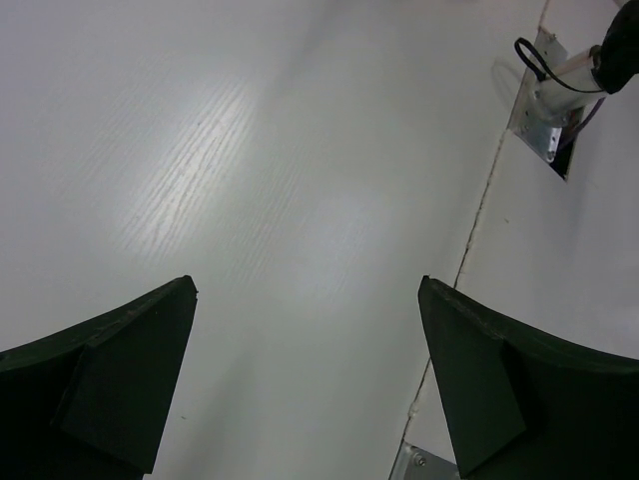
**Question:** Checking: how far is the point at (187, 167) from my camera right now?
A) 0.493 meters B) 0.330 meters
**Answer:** B

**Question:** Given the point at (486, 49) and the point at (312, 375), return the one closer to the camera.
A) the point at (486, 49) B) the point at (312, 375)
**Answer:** B

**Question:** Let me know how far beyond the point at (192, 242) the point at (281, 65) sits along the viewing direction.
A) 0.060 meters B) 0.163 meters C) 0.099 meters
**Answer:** A

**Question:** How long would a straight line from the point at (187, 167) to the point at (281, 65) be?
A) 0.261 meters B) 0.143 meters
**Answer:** B

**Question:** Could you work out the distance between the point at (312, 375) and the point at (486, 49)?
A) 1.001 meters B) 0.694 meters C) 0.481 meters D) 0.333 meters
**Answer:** C

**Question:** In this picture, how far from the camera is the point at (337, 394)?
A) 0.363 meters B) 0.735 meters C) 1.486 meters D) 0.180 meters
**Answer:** A

